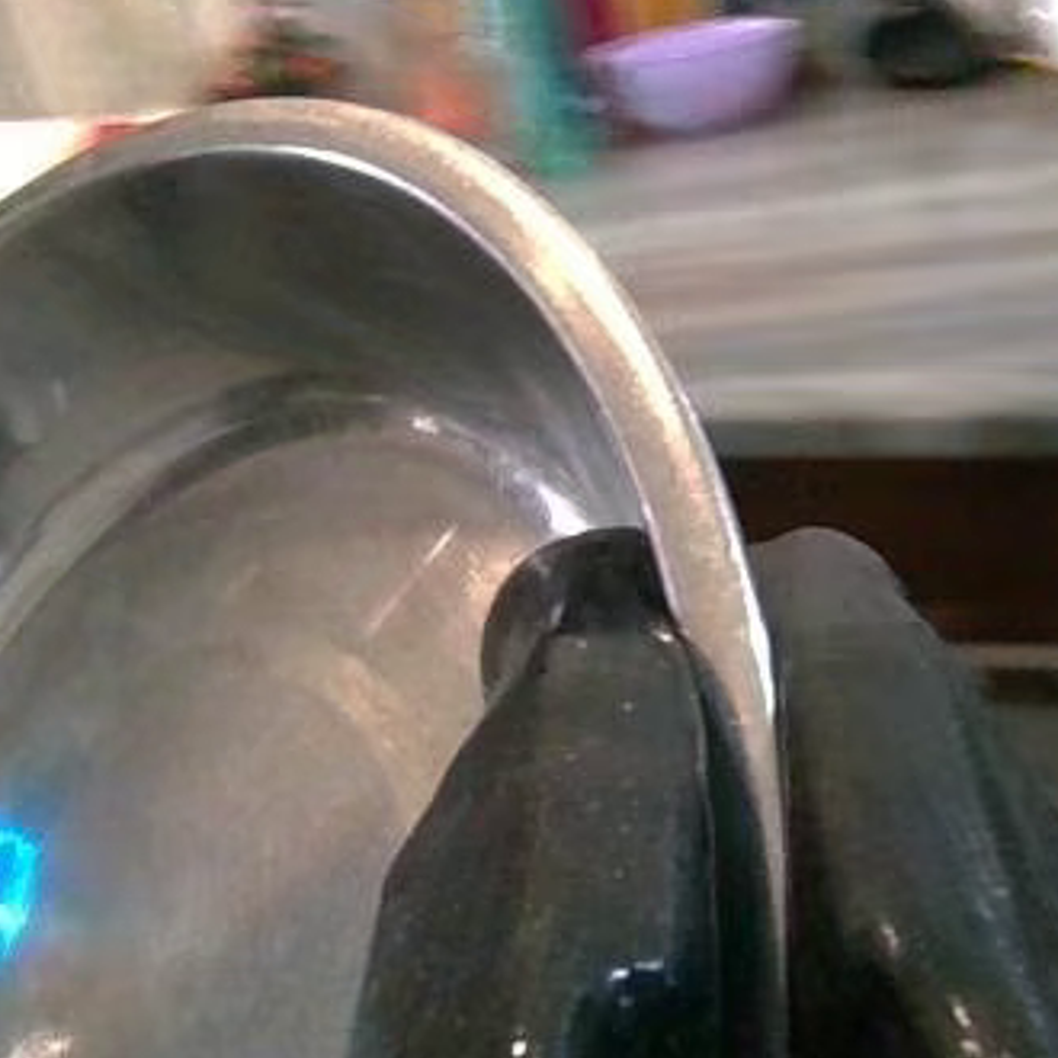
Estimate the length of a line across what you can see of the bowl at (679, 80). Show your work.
Actual size ≈ 13.5 cm
Edges: (606, 96), (797, 57)
Size in the image = √((797 - 606)² + (96 - 57)²) = 195 px
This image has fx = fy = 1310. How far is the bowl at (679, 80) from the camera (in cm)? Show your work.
Distance from the camera = focal length · actual size / size in the image = 1310 · 13.5 / 195 = 90.7 cm
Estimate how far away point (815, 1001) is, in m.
0.063
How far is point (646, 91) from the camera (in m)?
0.878
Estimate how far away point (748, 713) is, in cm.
7.3
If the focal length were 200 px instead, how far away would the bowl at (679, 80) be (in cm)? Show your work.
Distance from the camera = focal length · actual size / size in the image = 200 · 13.5 / 195 = 13.8 cm
